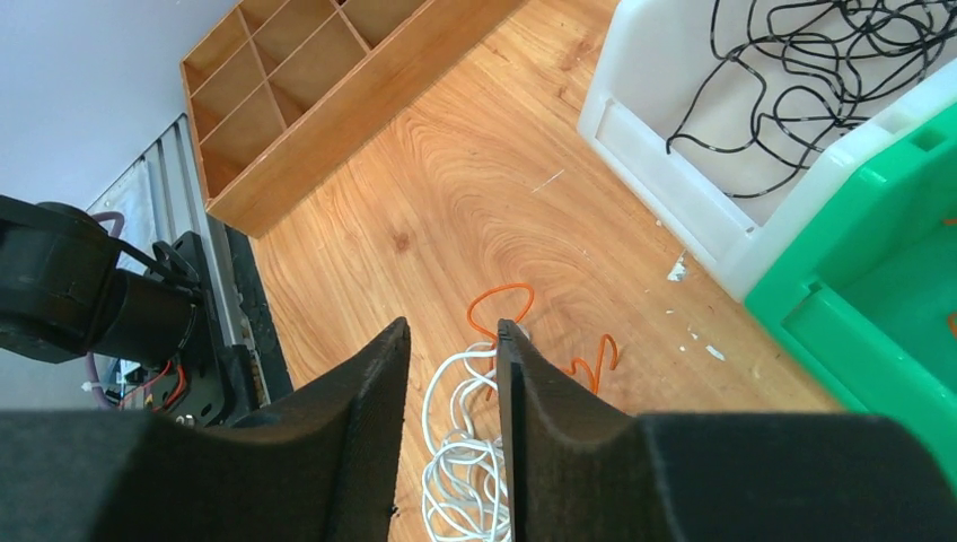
The straight-line distance between the gripper tips and the wooden organiser at pixel <307, 68> is 35.2 centimeters.
From the hand's current position, the white bin at pixel <736, 232> is to the right.
From the look of it, the white bin at pixel <736, 232> is 18.4 centimeters from the camera.
